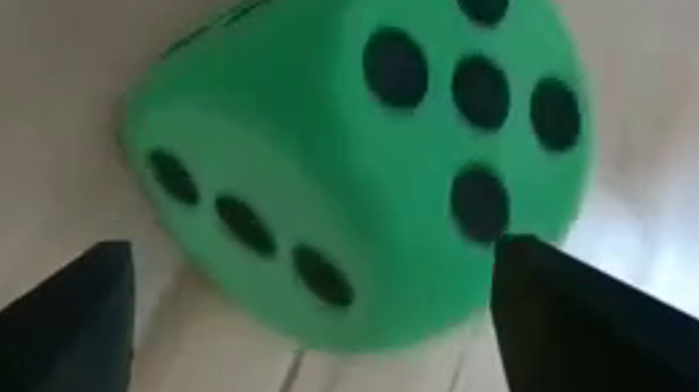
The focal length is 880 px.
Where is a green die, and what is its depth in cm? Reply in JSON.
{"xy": [358, 122], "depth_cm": 16.3}
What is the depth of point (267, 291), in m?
0.207
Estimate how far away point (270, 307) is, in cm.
21.0
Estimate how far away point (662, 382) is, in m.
0.075
